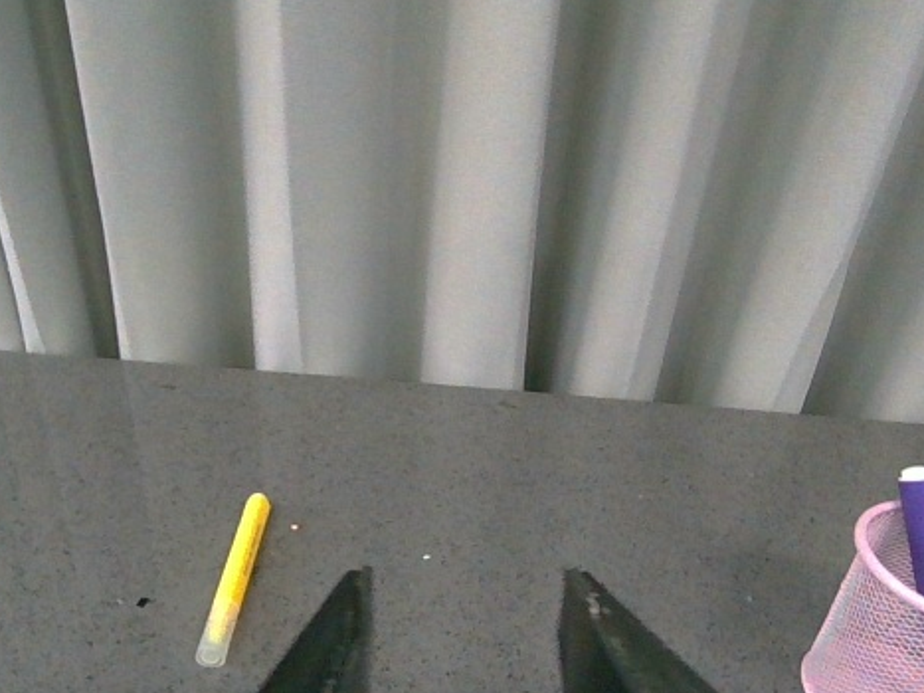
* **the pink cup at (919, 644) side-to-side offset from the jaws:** Right by 22.1 centimeters.
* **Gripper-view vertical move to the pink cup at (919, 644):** Down.
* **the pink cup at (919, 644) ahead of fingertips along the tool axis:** 16.8 centimeters.
